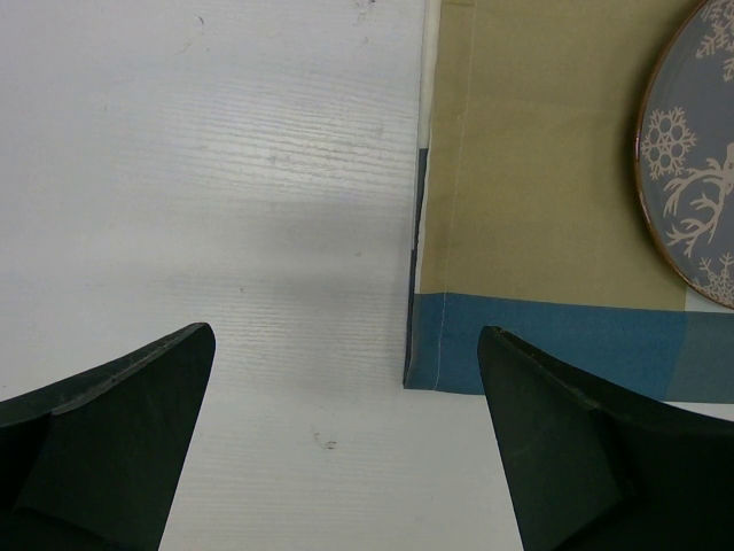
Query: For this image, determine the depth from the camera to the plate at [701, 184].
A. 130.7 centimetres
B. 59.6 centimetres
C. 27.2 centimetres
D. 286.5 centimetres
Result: C. 27.2 centimetres
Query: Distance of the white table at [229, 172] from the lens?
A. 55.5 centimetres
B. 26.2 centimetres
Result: B. 26.2 centimetres
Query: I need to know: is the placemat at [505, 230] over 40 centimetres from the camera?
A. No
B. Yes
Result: A. No
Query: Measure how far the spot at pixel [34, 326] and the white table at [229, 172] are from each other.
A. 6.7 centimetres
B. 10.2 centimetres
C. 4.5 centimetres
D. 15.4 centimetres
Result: D. 15.4 centimetres
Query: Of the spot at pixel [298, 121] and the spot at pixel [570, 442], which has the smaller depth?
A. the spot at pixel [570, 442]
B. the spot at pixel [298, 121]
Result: A. the spot at pixel [570, 442]
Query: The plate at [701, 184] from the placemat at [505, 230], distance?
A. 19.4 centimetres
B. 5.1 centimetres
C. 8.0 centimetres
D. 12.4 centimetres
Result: D. 12.4 centimetres
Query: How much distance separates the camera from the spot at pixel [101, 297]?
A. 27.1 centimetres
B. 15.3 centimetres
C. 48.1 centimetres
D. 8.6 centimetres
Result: A. 27.1 centimetres
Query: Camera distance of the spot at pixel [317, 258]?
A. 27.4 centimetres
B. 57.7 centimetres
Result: A. 27.4 centimetres
